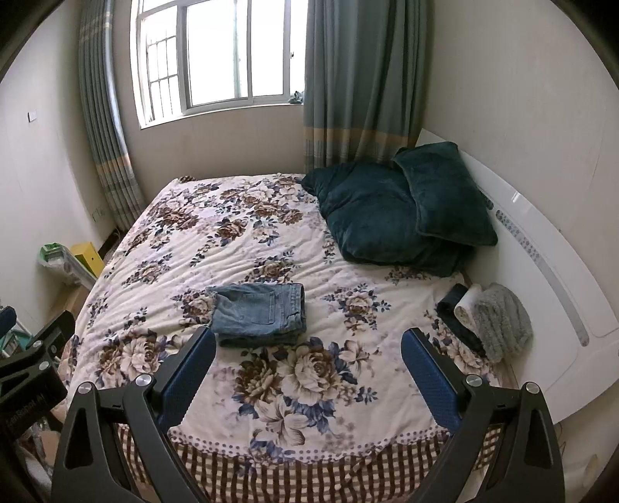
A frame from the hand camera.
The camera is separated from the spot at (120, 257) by 1024 millimeters.
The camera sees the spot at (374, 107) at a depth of 1392 millimeters.
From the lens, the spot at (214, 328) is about 672 millimeters away.
